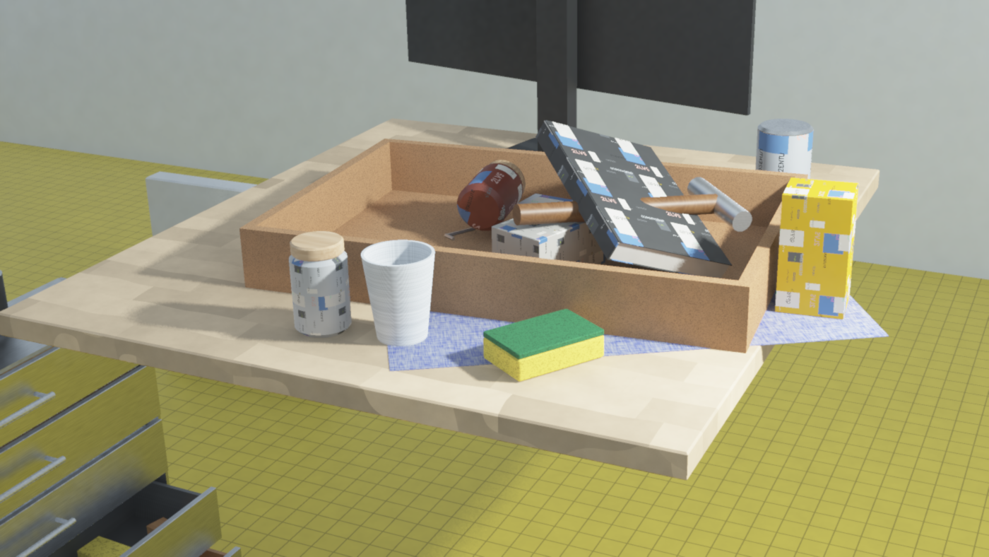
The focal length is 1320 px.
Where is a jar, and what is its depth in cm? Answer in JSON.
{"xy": [320, 284], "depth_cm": 140.6}
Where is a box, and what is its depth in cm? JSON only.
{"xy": [816, 247], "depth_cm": 142.7}
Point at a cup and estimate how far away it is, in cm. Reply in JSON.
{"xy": [400, 289], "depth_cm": 137.6}
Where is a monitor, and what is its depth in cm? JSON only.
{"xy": [595, 49], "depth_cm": 190.4}
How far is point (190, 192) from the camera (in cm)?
331.9
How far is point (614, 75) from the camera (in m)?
1.897
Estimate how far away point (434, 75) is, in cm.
465.8
